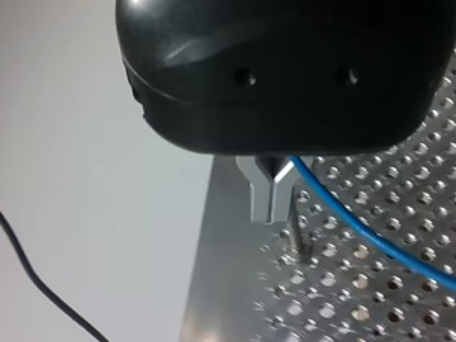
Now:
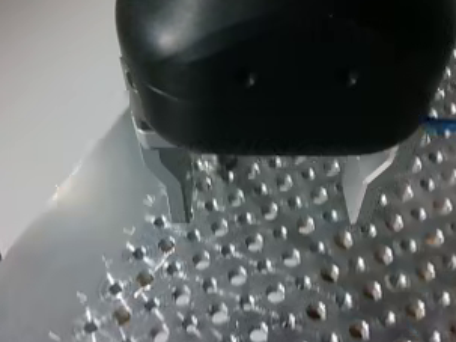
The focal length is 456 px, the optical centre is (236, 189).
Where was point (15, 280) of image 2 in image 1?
out of view
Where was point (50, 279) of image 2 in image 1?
out of view
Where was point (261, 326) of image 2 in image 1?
out of view
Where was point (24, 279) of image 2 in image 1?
out of view
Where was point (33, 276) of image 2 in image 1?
out of view
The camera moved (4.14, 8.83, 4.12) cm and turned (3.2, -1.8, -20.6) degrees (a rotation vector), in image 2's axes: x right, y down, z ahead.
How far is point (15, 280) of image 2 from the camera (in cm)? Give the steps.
Match in image 1: out of view, so can't triangulate
Estimated depth ≈ 22.5 cm
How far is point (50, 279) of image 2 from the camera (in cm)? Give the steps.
Match in image 1: out of view, so can't triangulate
Estimated depth ≈ 22.5 cm
